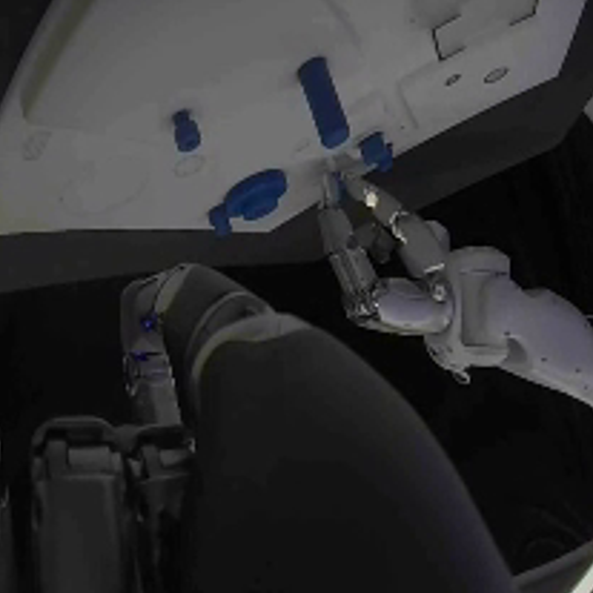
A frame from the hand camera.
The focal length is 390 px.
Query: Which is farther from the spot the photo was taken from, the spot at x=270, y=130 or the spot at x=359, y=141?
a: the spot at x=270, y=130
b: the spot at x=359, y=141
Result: b
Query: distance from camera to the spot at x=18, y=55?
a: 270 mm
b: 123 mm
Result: b
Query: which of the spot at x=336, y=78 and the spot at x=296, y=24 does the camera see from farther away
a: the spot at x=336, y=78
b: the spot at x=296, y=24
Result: a
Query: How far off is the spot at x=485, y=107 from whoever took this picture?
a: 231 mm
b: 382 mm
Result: b
